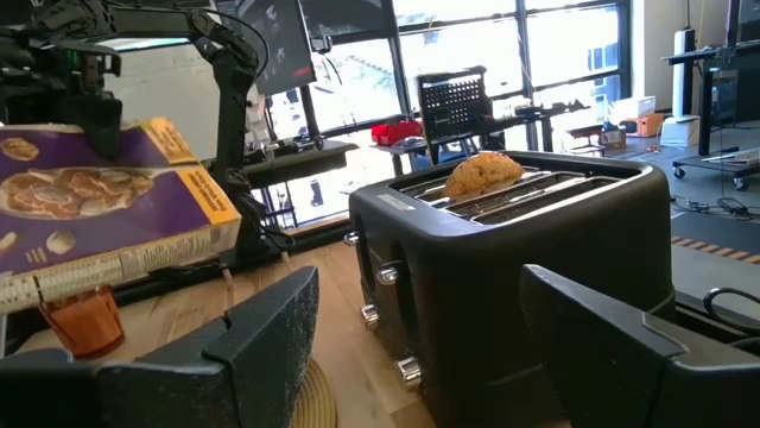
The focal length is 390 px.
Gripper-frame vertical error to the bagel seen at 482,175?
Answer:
Down: 4.2 cm
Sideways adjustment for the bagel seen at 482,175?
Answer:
Right: 8.2 cm
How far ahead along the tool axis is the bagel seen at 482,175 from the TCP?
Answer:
27.4 cm
